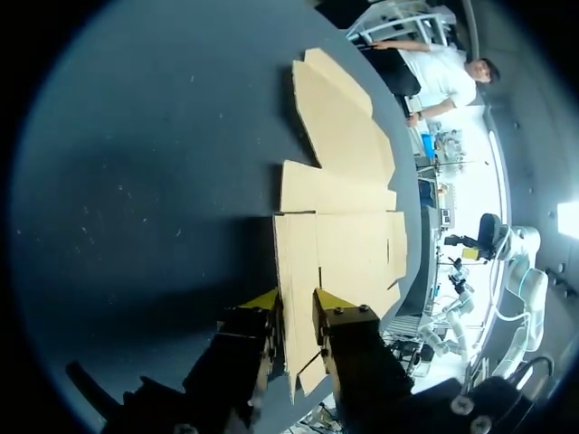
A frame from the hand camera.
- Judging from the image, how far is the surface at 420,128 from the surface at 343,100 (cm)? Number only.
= 167.2
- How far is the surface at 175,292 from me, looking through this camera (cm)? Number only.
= 8.0
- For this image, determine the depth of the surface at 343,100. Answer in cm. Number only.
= 21.7
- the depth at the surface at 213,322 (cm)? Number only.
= 9.4
